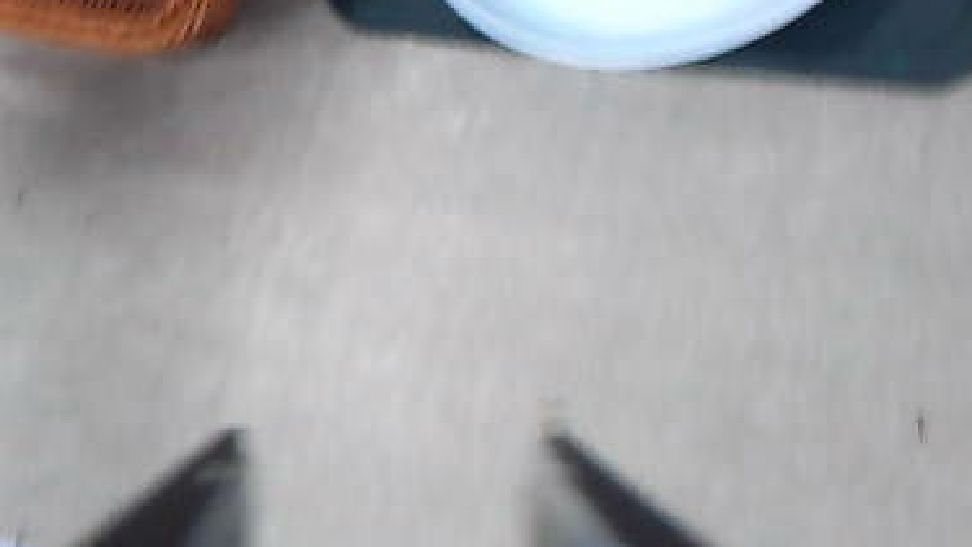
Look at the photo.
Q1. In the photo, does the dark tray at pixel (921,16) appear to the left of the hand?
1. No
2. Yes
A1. 1.

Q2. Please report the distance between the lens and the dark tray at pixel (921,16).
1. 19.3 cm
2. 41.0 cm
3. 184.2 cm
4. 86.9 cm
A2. 2.

